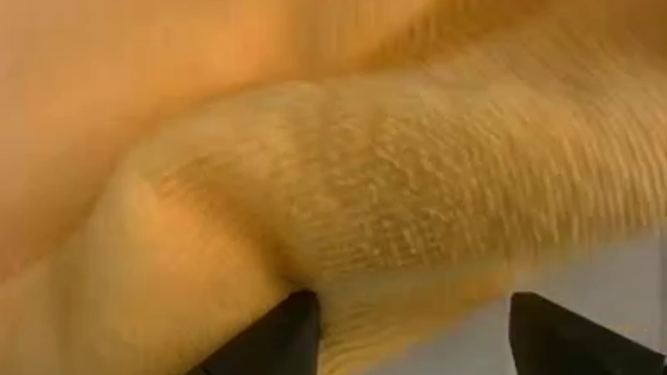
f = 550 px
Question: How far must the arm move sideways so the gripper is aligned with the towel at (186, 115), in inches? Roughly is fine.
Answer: Left 2 inches.

